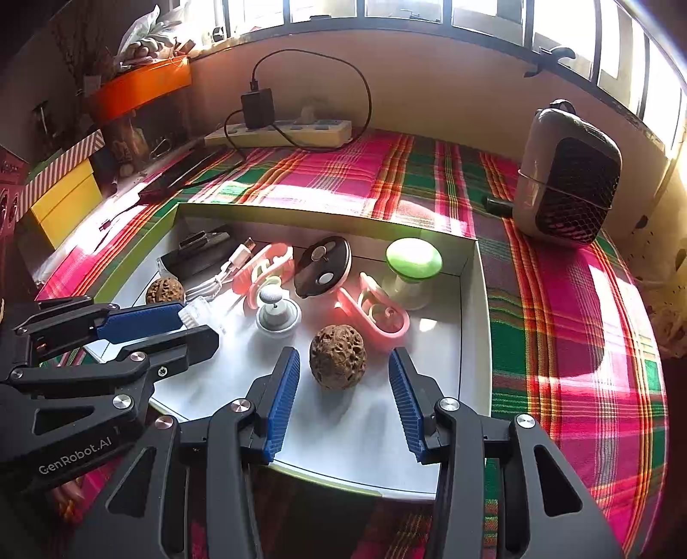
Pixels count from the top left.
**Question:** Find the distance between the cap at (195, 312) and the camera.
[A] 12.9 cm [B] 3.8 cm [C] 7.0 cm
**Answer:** A

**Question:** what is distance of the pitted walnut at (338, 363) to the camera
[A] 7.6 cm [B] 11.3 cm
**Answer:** B

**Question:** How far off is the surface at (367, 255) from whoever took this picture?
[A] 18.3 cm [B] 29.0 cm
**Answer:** A

